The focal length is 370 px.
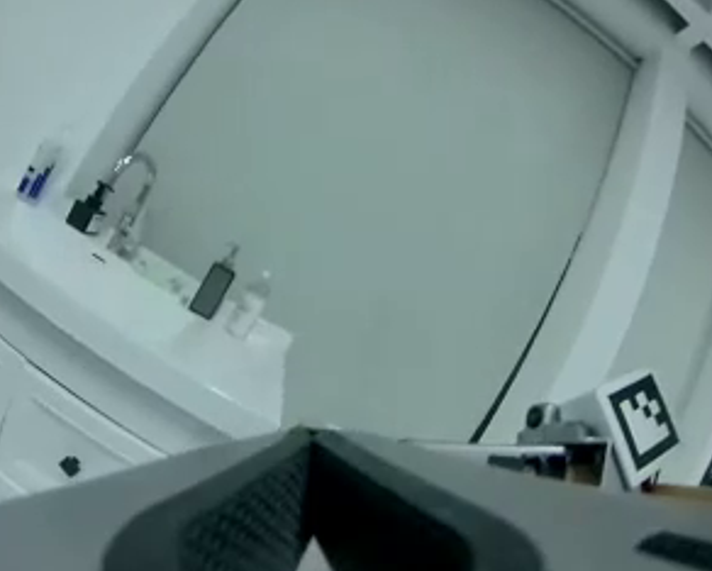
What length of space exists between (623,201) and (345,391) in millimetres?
1219

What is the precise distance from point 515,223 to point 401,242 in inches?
17.63

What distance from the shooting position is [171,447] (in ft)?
1.570

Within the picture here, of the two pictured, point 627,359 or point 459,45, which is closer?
point 459,45

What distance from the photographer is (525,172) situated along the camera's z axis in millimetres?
1291

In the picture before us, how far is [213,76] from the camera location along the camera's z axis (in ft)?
3.537

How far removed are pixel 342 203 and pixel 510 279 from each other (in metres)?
0.666

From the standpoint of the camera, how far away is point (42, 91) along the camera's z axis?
81.5 cm

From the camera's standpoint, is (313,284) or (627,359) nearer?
(313,284)

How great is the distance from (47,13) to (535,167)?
185.2 cm

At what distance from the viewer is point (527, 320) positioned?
4.347 feet

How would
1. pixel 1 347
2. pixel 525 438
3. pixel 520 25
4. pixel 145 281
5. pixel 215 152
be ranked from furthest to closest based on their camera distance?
pixel 520 25
pixel 215 152
pixel 145 281
pixel 1 347
pixel 525 438

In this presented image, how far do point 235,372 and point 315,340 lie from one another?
0.611m

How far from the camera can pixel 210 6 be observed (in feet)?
3.174

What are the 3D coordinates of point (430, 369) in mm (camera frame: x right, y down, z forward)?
(259, 293, 1270)

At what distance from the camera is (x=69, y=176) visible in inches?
33.43

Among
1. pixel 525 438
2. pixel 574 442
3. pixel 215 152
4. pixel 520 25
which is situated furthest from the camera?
pixel 520 25

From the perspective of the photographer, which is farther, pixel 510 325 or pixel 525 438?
pixel 510 325

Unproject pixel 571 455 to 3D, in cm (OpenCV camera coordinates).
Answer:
(13.7, 10.8, 21.0)

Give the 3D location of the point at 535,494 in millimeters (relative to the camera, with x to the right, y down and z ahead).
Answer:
(37, 43, 69)

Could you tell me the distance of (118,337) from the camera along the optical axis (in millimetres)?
426

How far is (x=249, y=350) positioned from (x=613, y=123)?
1697mm

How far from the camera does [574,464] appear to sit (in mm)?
210
